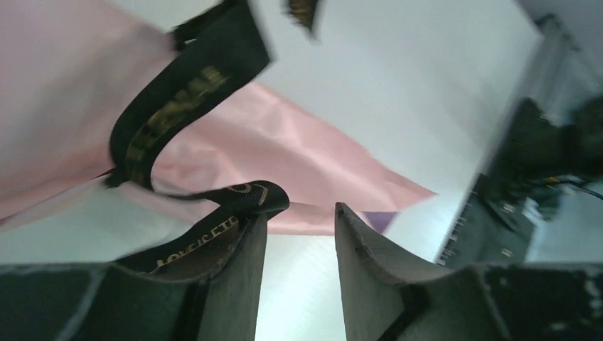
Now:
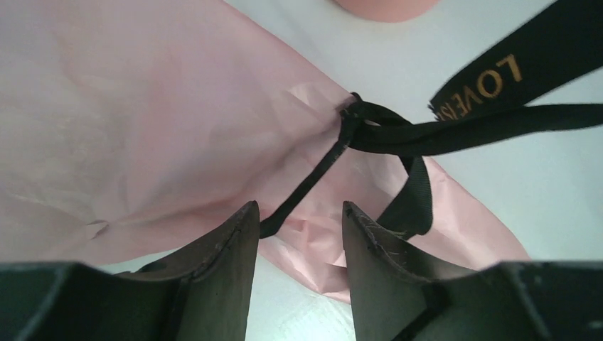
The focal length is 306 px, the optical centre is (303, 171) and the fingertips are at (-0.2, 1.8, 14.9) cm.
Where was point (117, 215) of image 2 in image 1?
out of view
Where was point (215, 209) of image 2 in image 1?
[76, 168]
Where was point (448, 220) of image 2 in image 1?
[292, 138]
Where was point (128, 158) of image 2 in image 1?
out of view
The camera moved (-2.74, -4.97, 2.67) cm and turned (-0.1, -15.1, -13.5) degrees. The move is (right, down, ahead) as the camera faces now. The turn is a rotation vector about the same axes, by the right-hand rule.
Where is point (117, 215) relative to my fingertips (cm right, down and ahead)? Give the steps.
Same point in image 1: out of view, so can't triangulate
Estimated depth ≈ 16.4 cm
Right of the camera = (x − centre x) × depth / focal length = (117 − 303) × 16.4 / 306 = -10.0 cm
Down from the camera = (y − centre y) × depth / focal length = (215 − 171) × 16.4 / 306 = 2.4 cm
From the fingertips = (right, down, depth) − fingertips = (-10.0, 2.4, 16.4) − (-0.2, 1.8, 14.9) = (-9.8, 0.6, 1.5) cm
If I closed now, would that point be between the fingertips? no
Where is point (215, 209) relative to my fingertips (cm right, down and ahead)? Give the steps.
Same point in image 1: (76, 168)
Lens distortion: small
Without the rotation = (76, 168) rotated by (0.1, 15.1, 13.5) degrees = (188, 131)
Disparity in y = 131 − 209 = -78 px
Pixels from centre = 131 − 171 = -40 px
Depth = (focal length × move down − pixels from centre × move ahead) / disparity = (306 × (-4.97) − (-40) × 2.67) / (-78) = (-1520.82 − (-106.8)) / (-78) = -1414.02 / (-78) = 18.1 cm
Right of the camera = (x − centre x) × depth / focal length = (215 − 303) × 18.1 / 306 = -5.2 cm
Down from the camera = (y − centre y) × depth / focal length = (209 − 171) × 18.1 / 306 = 2.2 cm
From the fingertips = (right, down, depth) − fingertips = (-5.2, 2.2, 18.1) − (-0.2, 1.8, 14.9) = (-5.0, 0.4, 3.2) cm
If I closed now, would that point be between the fingertips? no
